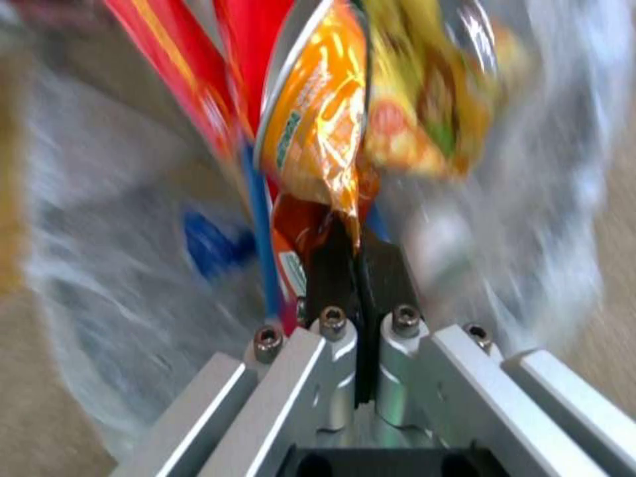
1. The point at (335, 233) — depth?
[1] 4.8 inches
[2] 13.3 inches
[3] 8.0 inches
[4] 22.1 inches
[1] 4.8 inches
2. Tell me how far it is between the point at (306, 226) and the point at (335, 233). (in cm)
1.2 centimetres.
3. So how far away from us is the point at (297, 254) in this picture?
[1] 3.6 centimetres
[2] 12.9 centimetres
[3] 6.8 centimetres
[2] 12.9 centimetres
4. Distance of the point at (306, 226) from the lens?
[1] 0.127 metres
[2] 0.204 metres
[1] 0.127 metres
